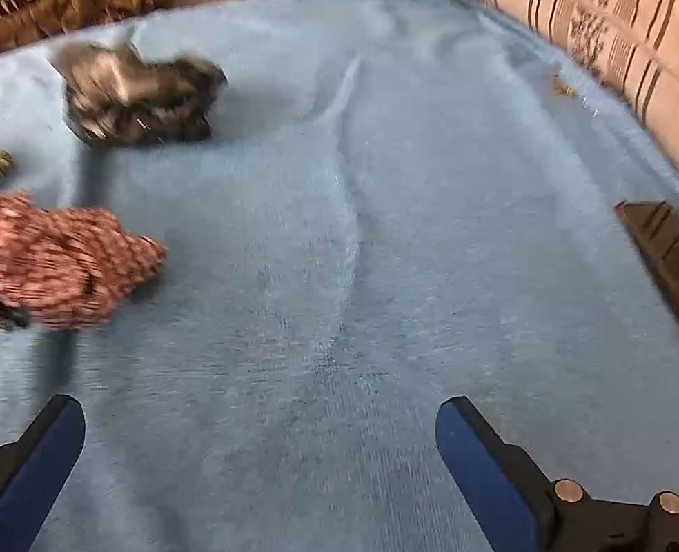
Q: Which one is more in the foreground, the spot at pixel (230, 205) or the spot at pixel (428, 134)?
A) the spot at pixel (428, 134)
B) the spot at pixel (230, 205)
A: B
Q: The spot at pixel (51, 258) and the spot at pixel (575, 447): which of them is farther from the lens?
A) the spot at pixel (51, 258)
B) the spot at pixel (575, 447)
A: B
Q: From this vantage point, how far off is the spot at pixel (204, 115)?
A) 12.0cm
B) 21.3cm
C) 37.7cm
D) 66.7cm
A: B
